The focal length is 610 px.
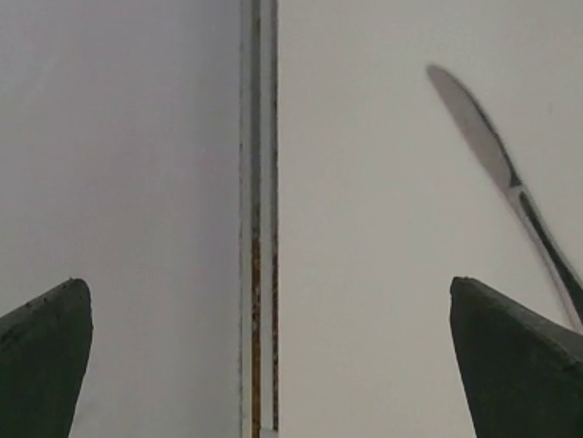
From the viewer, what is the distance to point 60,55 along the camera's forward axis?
0.364 meters

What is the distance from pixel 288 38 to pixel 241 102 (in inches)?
3.66

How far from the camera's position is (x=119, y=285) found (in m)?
0.400

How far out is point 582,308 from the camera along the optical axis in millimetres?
325

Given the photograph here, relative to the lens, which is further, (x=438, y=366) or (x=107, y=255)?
(x=107, y=255)

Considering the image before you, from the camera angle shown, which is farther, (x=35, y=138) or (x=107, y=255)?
(x=107, y=255)

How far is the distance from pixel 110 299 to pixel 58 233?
0.058m

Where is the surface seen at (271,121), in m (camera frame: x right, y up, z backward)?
(-0.015, 0.073, -0.453)

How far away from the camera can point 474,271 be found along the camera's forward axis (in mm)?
356

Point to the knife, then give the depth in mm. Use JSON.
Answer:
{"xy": [515, 193], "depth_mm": 345}

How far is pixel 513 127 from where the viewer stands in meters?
0.347

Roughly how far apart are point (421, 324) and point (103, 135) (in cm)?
23.4

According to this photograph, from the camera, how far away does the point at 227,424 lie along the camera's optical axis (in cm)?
48.9

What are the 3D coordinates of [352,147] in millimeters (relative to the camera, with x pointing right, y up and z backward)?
(40, 47, -401)

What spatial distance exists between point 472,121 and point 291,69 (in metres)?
0.135

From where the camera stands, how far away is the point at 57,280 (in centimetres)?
36.0

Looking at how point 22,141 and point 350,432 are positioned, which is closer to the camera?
point 22,141

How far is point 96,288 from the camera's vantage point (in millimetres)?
384
